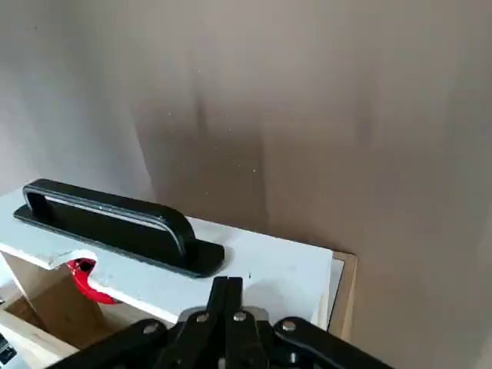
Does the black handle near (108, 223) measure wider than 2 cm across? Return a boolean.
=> true
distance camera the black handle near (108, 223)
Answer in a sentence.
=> The distance between the lens and the black handle near (108, 223) is 22.1 cm.
